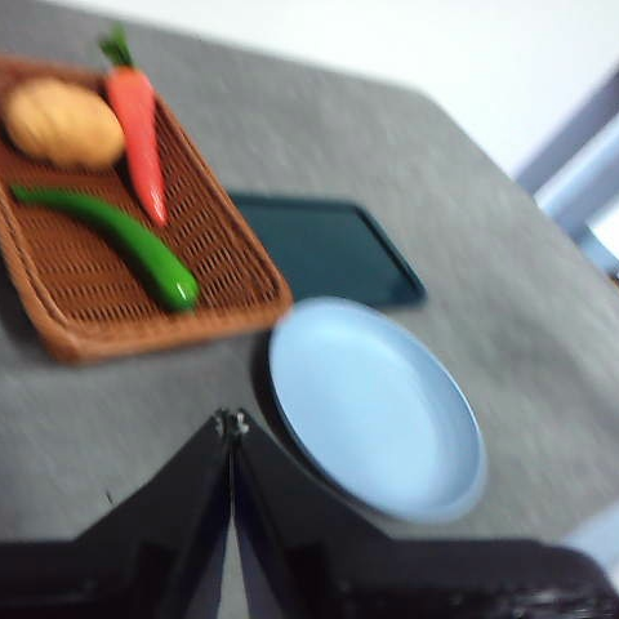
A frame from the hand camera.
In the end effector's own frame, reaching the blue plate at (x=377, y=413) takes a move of 12 cm right, 18 cm down and 31 cm forward.
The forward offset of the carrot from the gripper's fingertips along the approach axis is 40 cm.
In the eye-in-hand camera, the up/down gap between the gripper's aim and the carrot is 5 cm up.
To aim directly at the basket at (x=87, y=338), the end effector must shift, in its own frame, down.
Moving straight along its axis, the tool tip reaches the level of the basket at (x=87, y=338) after 18 cm.
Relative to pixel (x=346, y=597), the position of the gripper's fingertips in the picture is higher.
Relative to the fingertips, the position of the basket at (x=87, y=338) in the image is higher.
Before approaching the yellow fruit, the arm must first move 13 cm left and 5 cm up.
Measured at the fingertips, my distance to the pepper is 30 cm.
